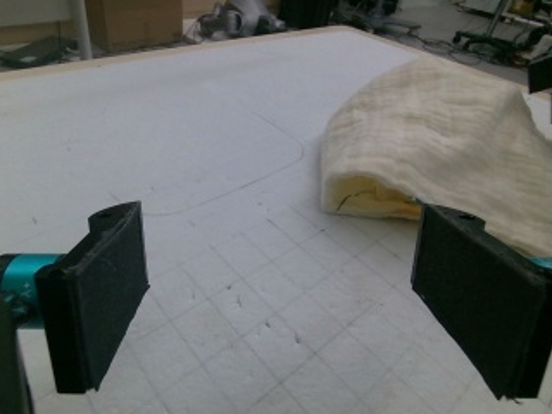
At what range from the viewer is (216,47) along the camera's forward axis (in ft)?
1.452

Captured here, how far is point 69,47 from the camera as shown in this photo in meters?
1.993

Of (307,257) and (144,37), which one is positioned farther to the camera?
(144,37)

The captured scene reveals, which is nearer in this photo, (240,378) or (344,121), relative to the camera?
(240,378)

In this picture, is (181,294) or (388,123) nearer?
(181,294)

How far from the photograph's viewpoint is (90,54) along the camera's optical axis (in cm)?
172.8

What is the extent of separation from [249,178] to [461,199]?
4.85 inches

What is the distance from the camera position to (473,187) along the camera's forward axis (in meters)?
0.217

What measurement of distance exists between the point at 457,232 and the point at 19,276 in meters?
0.093

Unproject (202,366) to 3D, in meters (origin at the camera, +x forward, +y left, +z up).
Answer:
(0.143, 0.029, -0.062)

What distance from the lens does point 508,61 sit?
300.1cm

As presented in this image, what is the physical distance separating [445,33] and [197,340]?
12.675 feet

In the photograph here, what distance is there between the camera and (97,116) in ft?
0.913

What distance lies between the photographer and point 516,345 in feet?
0.234

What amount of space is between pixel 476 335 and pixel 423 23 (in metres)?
4.115

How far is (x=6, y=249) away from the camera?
0.553ft

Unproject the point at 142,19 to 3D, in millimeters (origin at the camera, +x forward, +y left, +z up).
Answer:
(2152, 795, 1112)

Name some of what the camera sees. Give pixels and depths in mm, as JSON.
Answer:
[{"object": "cloth", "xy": [454, 147], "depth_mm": 218}]
